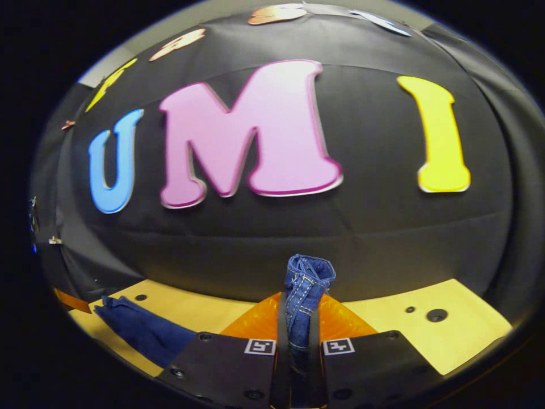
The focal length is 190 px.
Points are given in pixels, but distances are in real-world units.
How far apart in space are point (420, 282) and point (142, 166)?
887 mm

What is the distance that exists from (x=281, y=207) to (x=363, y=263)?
0.837 feet

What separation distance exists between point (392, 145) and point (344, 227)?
0.747 ft

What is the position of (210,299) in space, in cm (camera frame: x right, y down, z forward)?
(-22.0, 35.5, 50.9)

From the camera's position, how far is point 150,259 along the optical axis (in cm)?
51.0

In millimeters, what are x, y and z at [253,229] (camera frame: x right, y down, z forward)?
(-43, 63, 399)

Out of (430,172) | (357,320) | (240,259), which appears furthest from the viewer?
(240,259)

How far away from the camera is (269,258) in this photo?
417 mm

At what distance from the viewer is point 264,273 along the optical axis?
1.431 ft

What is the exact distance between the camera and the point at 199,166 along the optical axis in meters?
0.371

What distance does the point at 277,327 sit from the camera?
0.242 feet

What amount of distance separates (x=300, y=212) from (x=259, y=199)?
89mm

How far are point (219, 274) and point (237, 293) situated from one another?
90 mm

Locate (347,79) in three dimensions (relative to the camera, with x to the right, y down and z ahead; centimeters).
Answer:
(14.0, -29.5, 26.5)

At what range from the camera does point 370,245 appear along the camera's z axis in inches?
14.40

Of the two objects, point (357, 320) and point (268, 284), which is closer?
point (357, 320)

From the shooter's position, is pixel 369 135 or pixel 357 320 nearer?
pixel 357 320

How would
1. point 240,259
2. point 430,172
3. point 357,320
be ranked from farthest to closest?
point 240,259 > point 430,172 > point 357,320

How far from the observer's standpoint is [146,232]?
0.467 meters

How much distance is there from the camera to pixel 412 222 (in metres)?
0.331

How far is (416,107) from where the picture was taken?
0.826 ft

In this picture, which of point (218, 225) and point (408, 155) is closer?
point (408, 155)

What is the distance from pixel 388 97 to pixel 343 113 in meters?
0.122
